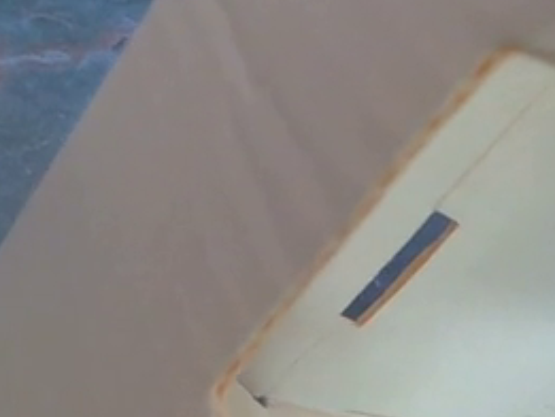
Operator: please estimate depth for the spot at pixel x=481, y=364
Roughly is fine. Don't use digits.
Robot: Fourteen centimetres
Operator: Let me know the depth of the spot at pixel x=436, y=386. Roughly is fine. Don't use digits.
Robot: Fourteen centimetres
Operator: Need depth of the spot at pixel x=488, y=313 from the camera. Roughly is fine. Don't use digits.
Robot: Thirteen centimetres
